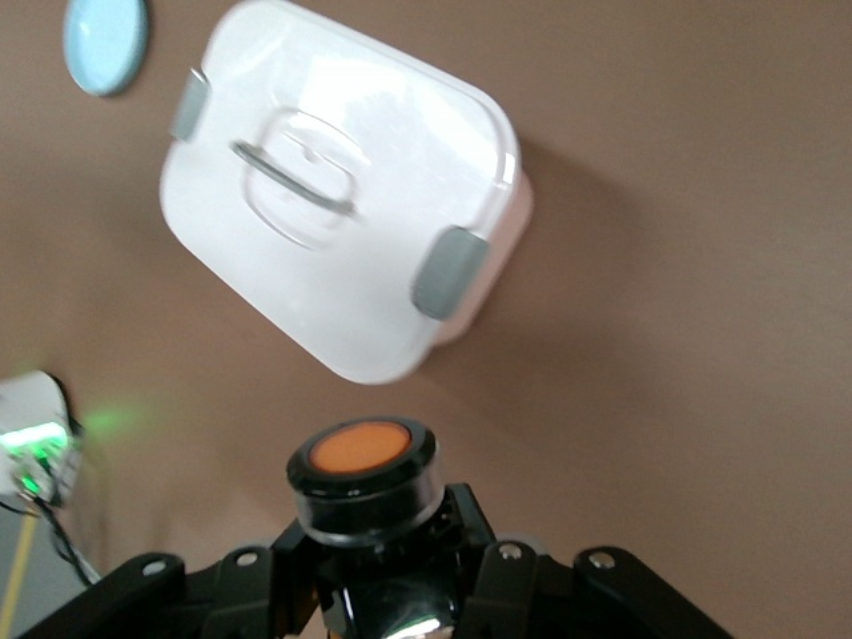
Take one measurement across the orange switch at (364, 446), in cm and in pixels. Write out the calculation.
Actual size ≈ 2.4 cm
Endpoints: (314, 464), (408, 431)
Size in pixels = sqrt((408 - 314)^2 + (464 - 431)^2) = 100 px
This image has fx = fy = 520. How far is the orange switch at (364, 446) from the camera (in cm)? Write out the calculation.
Distance = focal length * actual size / size in pixels = 520 * 2.4 / 100 = 12.5 cm
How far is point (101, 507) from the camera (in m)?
0.833
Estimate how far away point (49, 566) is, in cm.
90.6
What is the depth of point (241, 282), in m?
0.460
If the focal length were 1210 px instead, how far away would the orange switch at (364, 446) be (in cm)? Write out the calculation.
Distance = focal length * actual size / size in pixels = 1210 * 2.4 / 100 = 29.0 cm
